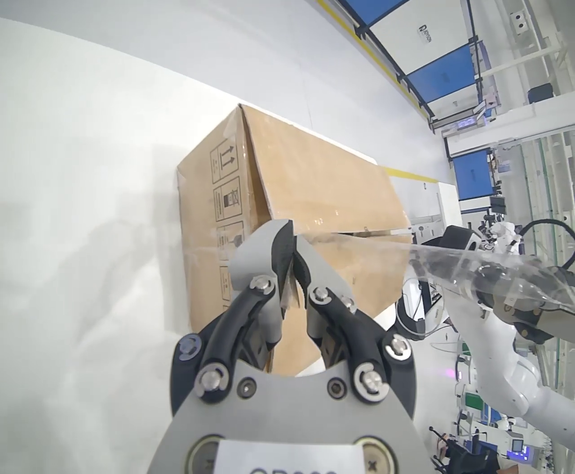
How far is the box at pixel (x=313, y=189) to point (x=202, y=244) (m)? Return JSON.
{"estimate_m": 0.14}
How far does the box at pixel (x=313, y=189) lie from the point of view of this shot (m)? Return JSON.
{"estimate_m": 0.21}
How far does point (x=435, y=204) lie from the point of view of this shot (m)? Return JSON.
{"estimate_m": 3.93}
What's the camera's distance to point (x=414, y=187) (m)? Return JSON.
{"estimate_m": 3.17}
